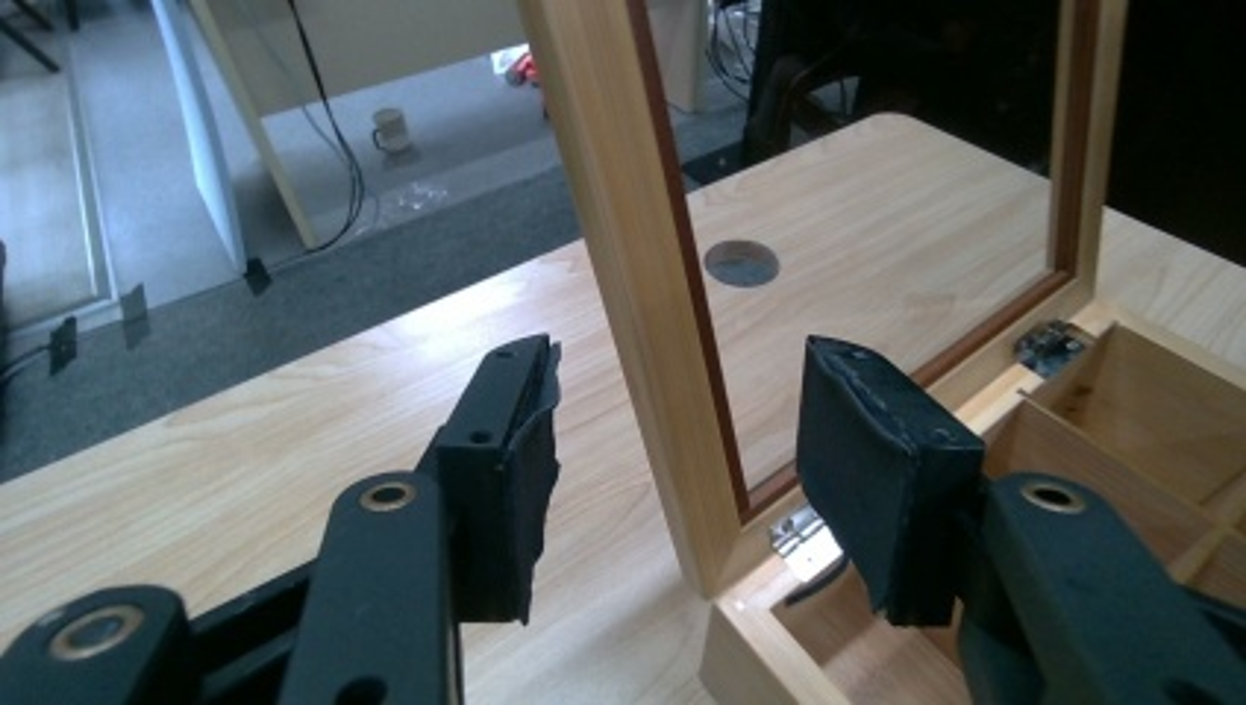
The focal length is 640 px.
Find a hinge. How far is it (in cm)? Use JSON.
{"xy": [803, 539], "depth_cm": 20.7}
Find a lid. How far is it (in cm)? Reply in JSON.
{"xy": [941, 271], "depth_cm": 26.0}
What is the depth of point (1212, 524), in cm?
20.6
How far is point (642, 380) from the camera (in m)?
0.16
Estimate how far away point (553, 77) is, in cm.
12.8
